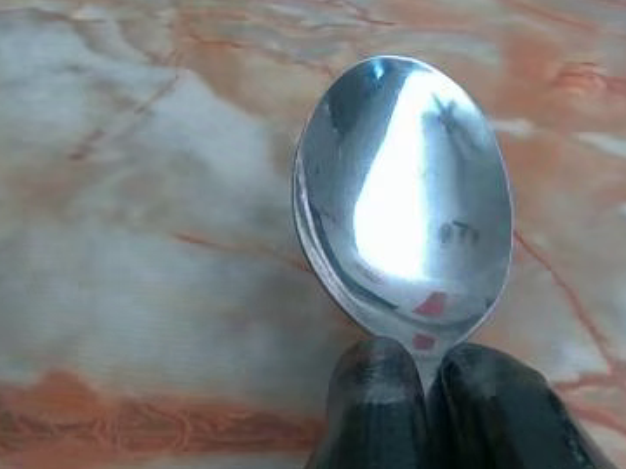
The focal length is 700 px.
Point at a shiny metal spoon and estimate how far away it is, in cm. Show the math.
Location: (404, 198)
Opposite edges: (329, 293), (483, 116)
Size in pixels = √((483 - 329)² + (293 - 116)²) = 235 px
Real size ≈ 4.7 cm
Depth = focal length · real size / size in pixels = 700 · 4.7 / 235 = 14.0 cm
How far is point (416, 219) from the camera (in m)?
0.130
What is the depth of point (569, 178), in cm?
15.0
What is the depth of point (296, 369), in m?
0.119
